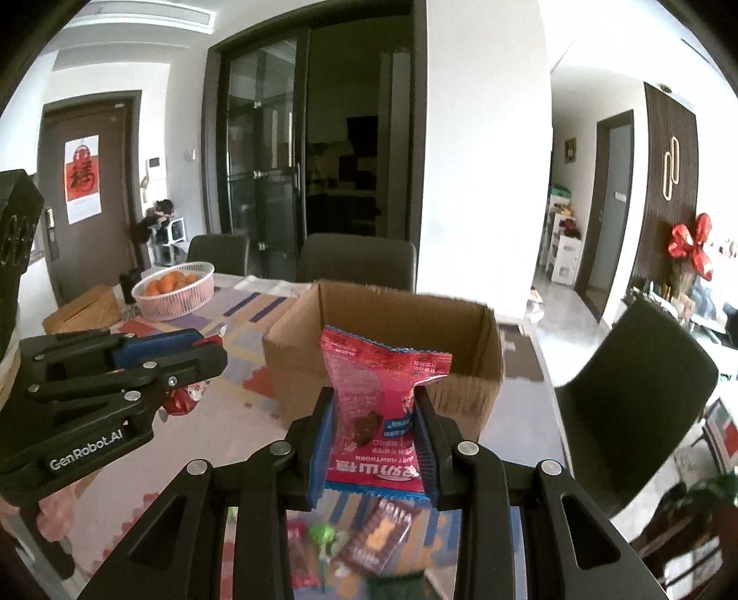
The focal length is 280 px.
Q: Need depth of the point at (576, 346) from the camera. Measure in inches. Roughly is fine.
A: ~70 in
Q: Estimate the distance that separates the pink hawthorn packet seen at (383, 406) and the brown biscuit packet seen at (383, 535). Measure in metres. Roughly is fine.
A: ~0.20 m
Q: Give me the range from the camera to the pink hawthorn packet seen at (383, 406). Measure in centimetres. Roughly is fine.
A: ~10 cm
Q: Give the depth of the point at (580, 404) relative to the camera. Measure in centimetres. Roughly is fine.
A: ~60 cm
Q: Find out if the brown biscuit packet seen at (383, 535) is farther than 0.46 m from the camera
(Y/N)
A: N
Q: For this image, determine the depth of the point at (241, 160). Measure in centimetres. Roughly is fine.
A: ~156 cm
